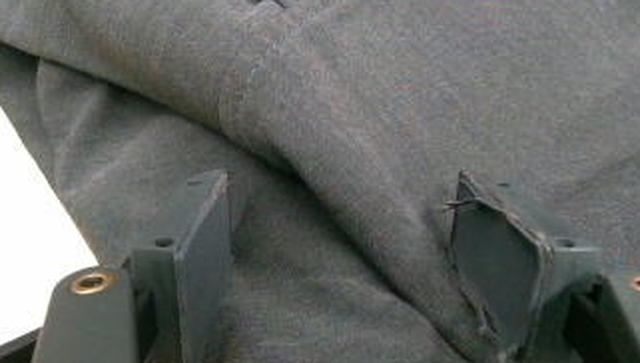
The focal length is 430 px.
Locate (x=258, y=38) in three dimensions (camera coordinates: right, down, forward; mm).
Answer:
(-19, -44, 134)

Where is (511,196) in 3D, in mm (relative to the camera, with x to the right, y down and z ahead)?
(38, 3, 86)

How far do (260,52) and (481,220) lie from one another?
0.082 meters

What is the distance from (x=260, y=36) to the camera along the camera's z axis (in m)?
0.131

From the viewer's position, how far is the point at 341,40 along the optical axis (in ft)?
0.476

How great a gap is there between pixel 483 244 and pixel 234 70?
0.287 feet

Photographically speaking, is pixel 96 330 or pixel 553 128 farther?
pixel 553 128

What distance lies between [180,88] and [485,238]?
0.093m

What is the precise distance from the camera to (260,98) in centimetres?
12.0

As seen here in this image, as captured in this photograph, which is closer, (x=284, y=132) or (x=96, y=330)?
(x=96, y=330)

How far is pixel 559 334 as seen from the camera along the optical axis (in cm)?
7.3

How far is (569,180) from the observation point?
13.2 cm

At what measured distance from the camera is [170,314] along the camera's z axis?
7.0cm

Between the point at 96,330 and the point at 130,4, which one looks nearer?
the point at 96,330

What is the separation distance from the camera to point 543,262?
0.071 m

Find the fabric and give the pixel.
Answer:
[441, 72]

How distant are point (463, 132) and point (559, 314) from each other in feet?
0.251

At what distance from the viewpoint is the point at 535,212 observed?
81 millimetres
